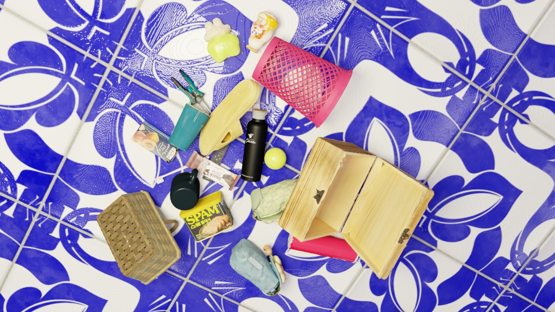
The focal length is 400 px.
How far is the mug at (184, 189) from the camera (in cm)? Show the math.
Opposite edges: (184, 172), (184, 210)
True size across the view: about 11.2 cm
Size in pixels = 210 - 172 = 38 px
Distance = focal length * true size / size in pixels = 400 * 11.2 / 38 = 117.9 cm
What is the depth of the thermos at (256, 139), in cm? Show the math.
Opposite edges: (259, 108), (250, 181)
True size across the view: about 21.7 cm
Size in pixels = sqrt((259 - 250)^2 + (181 - 108)^2) = 74 px
Distance = focal length * true size / size in pixels = 400 * 21.7 / 74 = 117.3 cm
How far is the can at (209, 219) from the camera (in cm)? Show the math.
Opposite edges: (187, 227), (227, 206)
True size across the view: about 13.8 cm
Size in pixels = sqrt((227 - 187)^2 + (227 - 206)^2) = 45 px
Distance = focal length * true size / size in pixels = 400 * 13.8 / 45 = 122.7 cm
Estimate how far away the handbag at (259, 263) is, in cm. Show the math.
Opposite edges: (233, 247), (281, 284)
True size across the view: about 19.1 cm
Size in pixels = sqrt((281 - 233)^2 + (284 - 247)^2) = 61 px
Distance = focal length * true size / size in pixels = 400 * 19.1 / 61 = 125.2 cm
